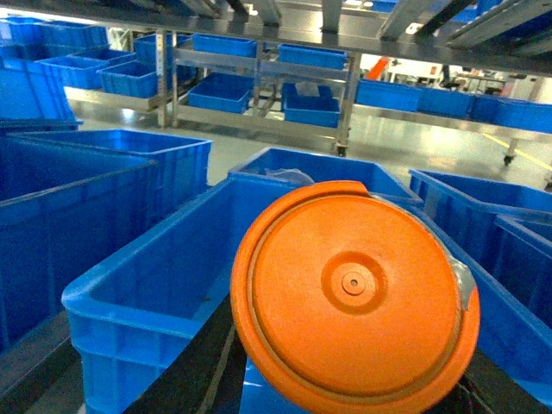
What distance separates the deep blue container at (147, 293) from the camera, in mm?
303
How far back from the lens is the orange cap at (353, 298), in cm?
6.5
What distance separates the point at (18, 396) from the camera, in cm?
31.1
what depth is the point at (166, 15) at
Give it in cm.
88.1
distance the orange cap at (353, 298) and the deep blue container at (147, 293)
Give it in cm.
27.7
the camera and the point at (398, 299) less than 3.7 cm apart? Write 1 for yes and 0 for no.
0
